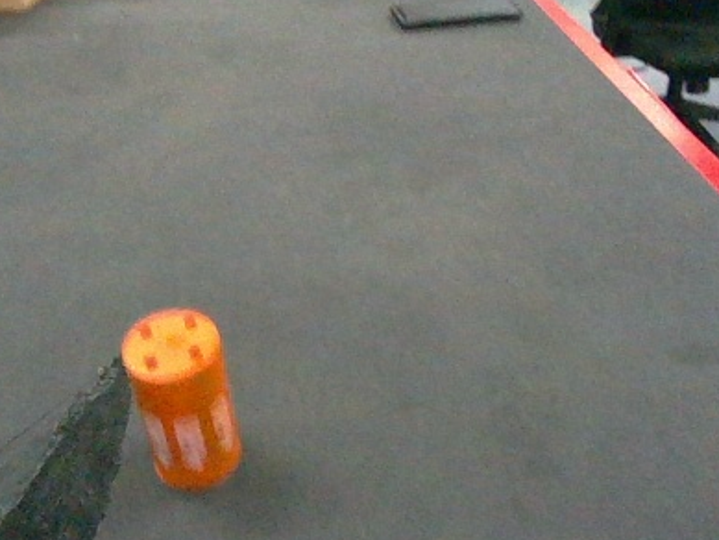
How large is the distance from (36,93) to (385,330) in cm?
56.9

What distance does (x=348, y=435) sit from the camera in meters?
0.401

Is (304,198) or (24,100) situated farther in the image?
(24,100)

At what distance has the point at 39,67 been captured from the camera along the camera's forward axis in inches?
34.87

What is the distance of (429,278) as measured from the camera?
51.6 cm

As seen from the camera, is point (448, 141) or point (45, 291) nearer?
point (45, 291)

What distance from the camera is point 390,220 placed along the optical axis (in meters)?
0.579

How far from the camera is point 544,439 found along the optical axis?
0.397m

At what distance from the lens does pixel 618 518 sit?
360 millimetres

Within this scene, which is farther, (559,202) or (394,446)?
(559,202)

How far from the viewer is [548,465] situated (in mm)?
384

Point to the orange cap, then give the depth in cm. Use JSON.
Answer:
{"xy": [183, 402], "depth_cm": 33.6}

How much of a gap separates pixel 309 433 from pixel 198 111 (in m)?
0.465

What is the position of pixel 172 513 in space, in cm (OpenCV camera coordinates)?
(-9.0, 11.7, 36.3)

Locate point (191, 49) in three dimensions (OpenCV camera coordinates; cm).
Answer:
(-21.4, -28.1, 92.3)

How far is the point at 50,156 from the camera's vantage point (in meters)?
0.690

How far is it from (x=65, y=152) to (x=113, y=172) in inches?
2.86

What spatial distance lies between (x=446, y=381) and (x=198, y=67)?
0.591 meters
